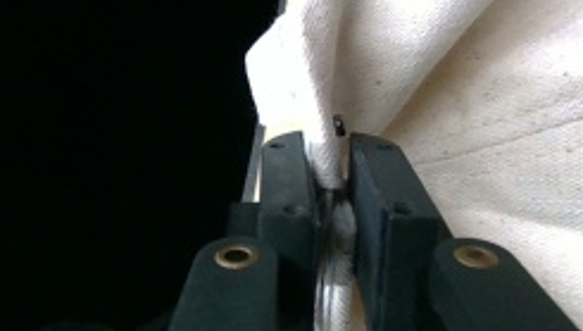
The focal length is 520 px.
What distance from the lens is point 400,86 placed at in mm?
166

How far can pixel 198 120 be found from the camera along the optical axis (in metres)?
1.45

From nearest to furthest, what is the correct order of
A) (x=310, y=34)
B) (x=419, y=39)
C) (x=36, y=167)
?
(x=310, y=34) < (x=419, y=39) < (x=36, y=167)

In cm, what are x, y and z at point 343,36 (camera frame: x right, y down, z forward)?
(1.5, -3.7, 14.7)

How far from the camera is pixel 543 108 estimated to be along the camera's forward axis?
0.619 ft

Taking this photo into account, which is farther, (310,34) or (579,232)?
(579,232)

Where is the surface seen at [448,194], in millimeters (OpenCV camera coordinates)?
(60, 11, 200)

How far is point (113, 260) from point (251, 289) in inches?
53.96

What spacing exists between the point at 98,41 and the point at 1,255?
21.54 inches

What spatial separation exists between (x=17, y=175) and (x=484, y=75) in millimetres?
1198

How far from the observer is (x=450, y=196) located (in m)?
0.20

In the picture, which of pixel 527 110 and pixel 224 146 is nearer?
pixel 527 110

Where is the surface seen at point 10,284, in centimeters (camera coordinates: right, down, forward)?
(-64.8, 27.4, 118.9)

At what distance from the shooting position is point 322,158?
0.11 metres

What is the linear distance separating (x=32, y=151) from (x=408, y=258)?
1.26 meters

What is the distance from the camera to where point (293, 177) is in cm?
9.5

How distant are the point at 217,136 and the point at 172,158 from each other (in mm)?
153

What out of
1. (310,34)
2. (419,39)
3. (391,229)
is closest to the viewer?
(391,229)

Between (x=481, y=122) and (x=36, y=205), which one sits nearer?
(x=481, y=122)

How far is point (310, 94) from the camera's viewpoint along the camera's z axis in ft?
0.36

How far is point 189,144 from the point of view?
144.0cm

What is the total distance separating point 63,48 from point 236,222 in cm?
125.5

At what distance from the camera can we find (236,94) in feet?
4.98
